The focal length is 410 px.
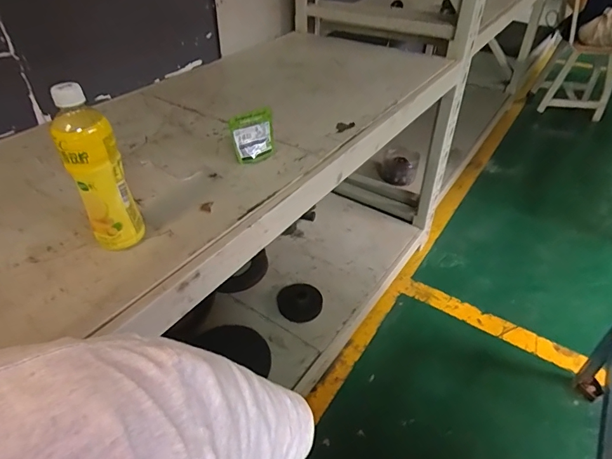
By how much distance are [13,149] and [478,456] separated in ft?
4.219

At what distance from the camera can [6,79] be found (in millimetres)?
802

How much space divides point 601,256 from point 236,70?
156.2cm

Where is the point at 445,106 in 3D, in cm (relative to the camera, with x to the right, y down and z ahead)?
(42.9, -37.6, 124.2)

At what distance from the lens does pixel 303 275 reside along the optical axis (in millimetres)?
1389

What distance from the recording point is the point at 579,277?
5.005ft

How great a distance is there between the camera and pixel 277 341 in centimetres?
122.2

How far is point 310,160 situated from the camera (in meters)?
0.744

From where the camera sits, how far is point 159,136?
82.1cm

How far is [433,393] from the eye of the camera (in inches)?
47.16

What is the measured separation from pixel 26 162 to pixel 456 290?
4.440 ft

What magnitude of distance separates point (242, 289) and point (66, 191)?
74.1 cm

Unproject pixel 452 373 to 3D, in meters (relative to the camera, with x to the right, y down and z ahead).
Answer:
(0.443, 0.437, 1.244)

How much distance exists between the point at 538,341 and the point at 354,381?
0.617 m

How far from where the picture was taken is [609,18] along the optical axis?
2.109 meters

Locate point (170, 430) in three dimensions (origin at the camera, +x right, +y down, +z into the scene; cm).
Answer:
(-6.3, 9.3, 18.9)

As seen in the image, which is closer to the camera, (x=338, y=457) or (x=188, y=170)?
(x=188, y=170)

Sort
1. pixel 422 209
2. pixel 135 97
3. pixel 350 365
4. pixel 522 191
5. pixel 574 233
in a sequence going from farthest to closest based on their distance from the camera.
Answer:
pixel 522 191, pixel 574 233, pixel 422 209, pixel 350 365, pixel 135 97

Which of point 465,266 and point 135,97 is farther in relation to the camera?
point 465,266

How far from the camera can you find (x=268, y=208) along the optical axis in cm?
63.6

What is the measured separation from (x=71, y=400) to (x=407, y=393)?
3.867ft

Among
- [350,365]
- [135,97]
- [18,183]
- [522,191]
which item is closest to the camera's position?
[18,183]

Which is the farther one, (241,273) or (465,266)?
(465,266)
